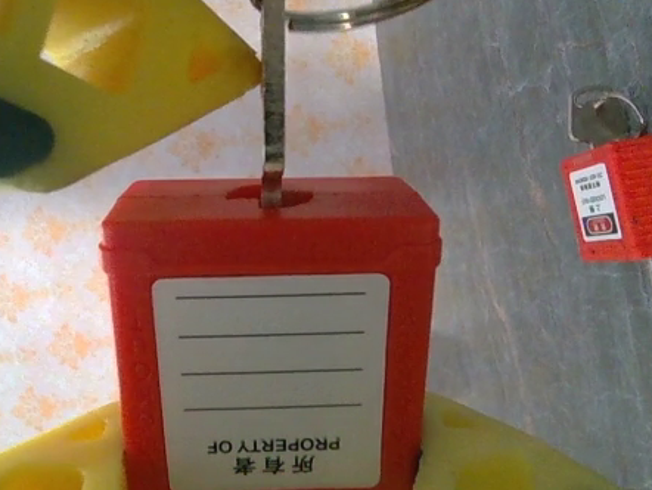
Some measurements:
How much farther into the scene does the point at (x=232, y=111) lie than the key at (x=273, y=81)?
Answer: 570 mm
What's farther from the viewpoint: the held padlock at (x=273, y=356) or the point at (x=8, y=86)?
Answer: the held padlock at (x=273, y=356)
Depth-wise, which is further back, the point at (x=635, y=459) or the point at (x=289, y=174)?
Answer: the point at (x=289, y=174)
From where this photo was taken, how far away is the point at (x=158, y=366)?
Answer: 67 mm
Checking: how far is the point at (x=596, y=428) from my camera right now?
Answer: 317 mm
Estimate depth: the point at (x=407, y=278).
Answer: 67 mm
